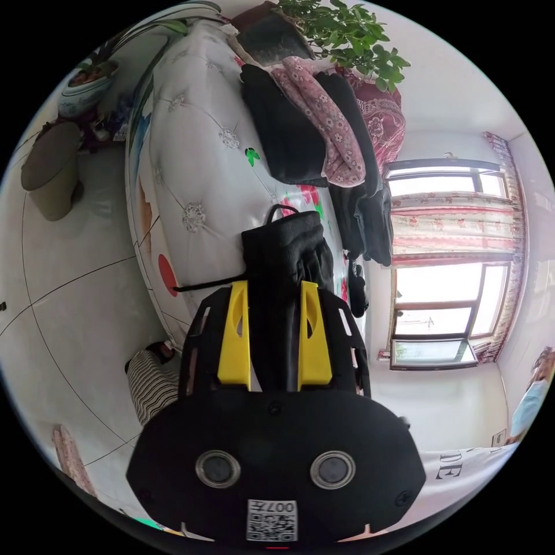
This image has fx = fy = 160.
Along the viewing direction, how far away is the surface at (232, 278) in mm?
~162 millimeters
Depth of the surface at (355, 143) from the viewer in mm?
~165 millimeters
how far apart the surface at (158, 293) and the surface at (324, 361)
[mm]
~443 millimeters
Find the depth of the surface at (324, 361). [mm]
~68 millimeters
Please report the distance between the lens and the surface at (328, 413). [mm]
~43 millimeters
